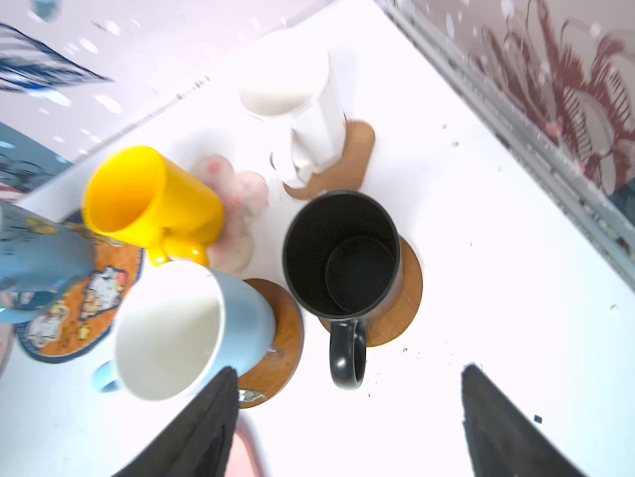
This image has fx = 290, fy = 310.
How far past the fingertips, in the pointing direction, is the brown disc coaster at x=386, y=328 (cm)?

Approx. 12.7 cm.

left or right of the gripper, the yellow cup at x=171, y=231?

Left for the yellow cup at x=171, y=231.

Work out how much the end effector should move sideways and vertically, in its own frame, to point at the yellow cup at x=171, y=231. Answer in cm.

Move 16.4 cm left and 4.3 cm down.

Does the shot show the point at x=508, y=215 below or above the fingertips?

In the shot, the point at x=508, y=215 is above the fingertips.

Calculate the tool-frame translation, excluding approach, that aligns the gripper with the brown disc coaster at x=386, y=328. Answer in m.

Shift 0.033 m right and 0.112 m down.

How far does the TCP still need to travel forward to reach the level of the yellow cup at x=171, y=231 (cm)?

Around 16.7 cm to go.

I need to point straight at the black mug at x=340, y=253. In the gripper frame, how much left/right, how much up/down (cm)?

The gripper should go 1.0 cm left and 7.3 cm down.

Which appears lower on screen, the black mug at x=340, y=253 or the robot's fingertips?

In the 2D image, the robot's fingertips appear lower than the black mug at x=340, y=253.

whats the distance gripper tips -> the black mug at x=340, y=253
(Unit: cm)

I'd put it at 19.6 cm.

